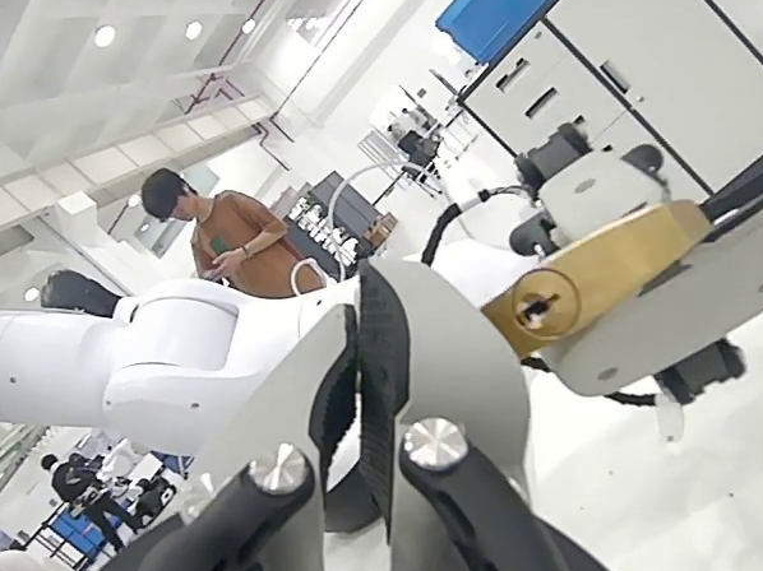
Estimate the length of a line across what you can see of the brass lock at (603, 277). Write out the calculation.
Real size ≈ 1.5 cm
Edges: (578, 241), (621, 303)
Apparent size = √((621 − 578)² + (303 − 241)²) = 75 px
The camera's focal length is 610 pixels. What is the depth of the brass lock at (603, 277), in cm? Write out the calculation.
Depth = focal length × real size / apparent size = 610 × 1.5 / 75 = 12.2 cm
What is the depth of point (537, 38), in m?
1.96
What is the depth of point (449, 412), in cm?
9.6
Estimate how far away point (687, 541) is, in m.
0.32
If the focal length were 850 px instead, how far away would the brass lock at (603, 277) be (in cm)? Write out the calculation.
Depth = focal length × real size / apparent size = 850 × 1.5 / 75 = 17.0 cm
